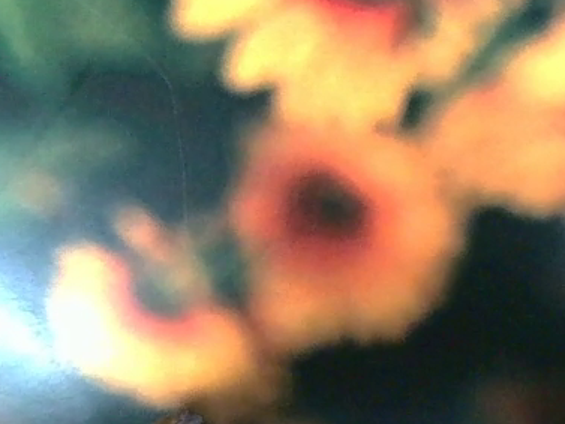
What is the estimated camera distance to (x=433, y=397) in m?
0.090

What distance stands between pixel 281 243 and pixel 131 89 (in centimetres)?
2.7

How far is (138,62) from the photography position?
0.280 feet

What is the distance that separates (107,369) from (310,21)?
5.6 cm

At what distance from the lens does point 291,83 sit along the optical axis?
83 mm

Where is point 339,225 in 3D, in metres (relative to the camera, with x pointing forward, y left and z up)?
(0.085, -0.008, -0.002)

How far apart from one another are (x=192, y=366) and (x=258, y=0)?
1.98 inches

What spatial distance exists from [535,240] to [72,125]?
0.207 ft

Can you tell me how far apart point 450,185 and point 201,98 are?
0.034 meters

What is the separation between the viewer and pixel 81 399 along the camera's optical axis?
9.7 cm

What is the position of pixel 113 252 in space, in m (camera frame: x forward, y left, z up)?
(0.091, 0.022, -0.005)

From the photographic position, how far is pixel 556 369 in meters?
0.087

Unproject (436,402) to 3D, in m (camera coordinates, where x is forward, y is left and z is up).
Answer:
(0.090, -0.022, -0.027)

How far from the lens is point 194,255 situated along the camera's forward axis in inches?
3.53

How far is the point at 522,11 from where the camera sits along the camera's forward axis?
7.5cm

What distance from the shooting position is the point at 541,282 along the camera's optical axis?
0.085 metres

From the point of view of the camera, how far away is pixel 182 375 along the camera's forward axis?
94 mm
